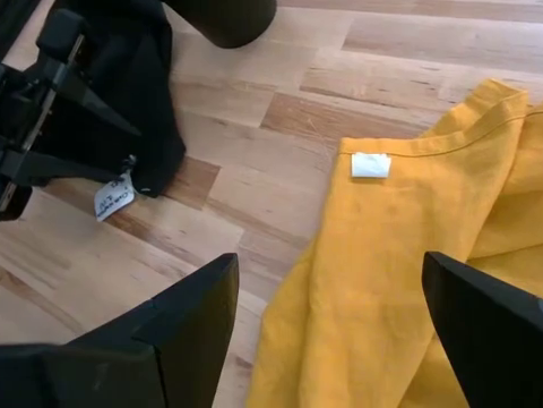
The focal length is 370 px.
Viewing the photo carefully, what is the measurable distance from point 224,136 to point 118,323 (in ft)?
0.960

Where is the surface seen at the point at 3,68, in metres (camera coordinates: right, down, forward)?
(-0.190, -0.097, 0.275)

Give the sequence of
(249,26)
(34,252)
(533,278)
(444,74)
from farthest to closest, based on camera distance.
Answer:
1. (34,252)
2. (249,26)
3. (444,74)
4. (533,278)

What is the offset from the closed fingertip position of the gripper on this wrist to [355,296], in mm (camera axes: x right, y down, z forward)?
(35, 40, 124)

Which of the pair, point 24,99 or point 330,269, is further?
point 24,99

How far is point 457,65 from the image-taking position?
276 millimetres

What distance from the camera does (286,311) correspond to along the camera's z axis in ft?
0.832

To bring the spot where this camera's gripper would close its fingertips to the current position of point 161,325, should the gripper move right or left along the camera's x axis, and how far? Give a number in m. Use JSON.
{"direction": "left", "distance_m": 0.038}

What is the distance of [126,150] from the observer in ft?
1.257

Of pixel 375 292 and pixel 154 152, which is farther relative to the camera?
pixel 154 152

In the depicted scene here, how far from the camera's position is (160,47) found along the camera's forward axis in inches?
16.06

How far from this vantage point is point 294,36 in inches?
13.88

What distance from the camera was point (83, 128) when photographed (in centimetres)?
40.9

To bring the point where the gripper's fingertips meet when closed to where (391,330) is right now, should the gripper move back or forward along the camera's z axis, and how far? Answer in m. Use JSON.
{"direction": "forward", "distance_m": 0.107}

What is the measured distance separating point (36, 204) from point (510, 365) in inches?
18.58

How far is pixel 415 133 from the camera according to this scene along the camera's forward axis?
0.272m

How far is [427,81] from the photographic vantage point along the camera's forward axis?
28.2 centimetres

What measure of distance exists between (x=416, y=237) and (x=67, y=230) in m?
0.343

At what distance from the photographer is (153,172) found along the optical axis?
13.99 inches

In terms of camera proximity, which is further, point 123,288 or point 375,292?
point 123,288

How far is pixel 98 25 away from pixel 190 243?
0.292 m

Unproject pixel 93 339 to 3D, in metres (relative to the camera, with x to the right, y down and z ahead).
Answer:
(-0.029, 0.022, 0.063)

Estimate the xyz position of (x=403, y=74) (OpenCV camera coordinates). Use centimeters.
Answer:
(10.8, -10.6, 29.3)

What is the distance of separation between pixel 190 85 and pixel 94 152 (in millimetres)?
125

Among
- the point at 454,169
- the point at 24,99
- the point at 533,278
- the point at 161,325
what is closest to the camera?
the point at 161,325

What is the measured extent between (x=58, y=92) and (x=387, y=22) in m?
0.291

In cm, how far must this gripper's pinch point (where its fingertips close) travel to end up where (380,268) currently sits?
13.8
